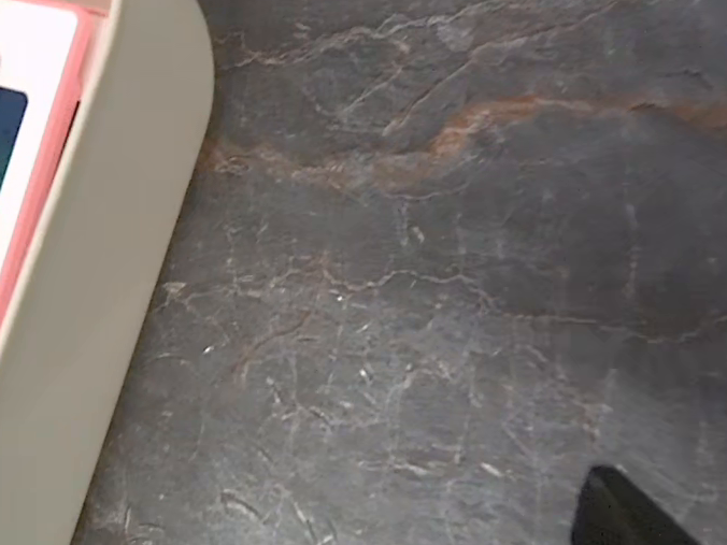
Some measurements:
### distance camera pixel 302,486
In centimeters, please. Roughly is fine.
21

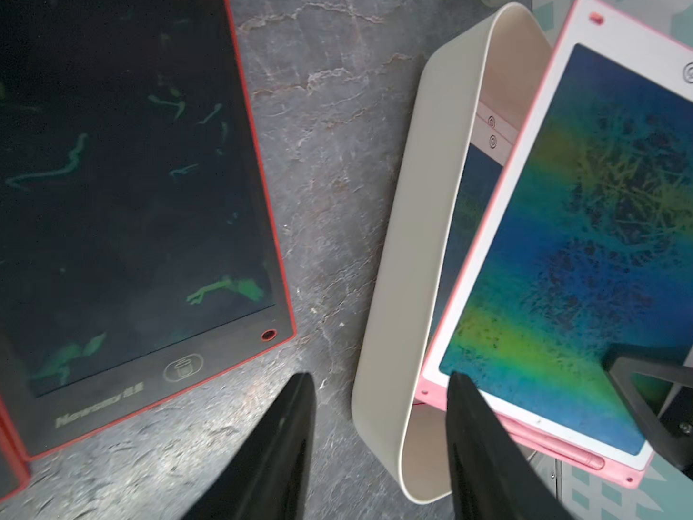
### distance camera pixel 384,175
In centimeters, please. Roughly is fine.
28

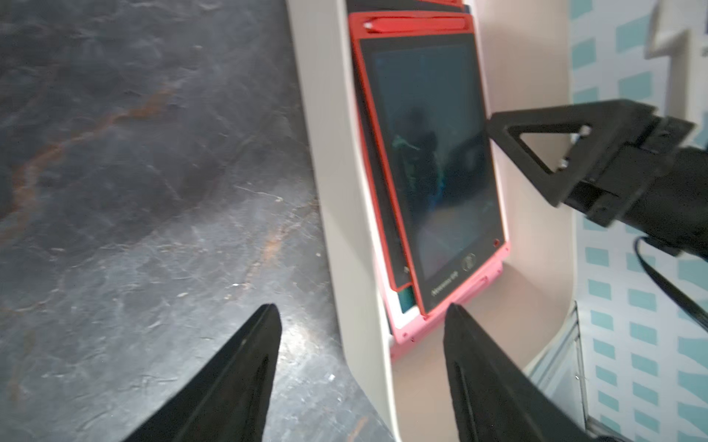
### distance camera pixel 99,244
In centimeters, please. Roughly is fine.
12

